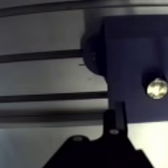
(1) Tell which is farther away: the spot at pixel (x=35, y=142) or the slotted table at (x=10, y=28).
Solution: The spot at pixel (x=35, y=142)
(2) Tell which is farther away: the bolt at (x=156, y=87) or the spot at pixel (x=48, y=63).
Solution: The spot at pixel (x=48, y=63)
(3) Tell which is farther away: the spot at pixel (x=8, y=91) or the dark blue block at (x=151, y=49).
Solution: The spot at pixel (x=8, y=91)
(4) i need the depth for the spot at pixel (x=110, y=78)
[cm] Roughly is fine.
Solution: 20 centimeters
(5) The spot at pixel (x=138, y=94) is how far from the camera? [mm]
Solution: 204 millimeters
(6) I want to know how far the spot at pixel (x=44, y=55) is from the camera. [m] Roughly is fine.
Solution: 0.27 meters
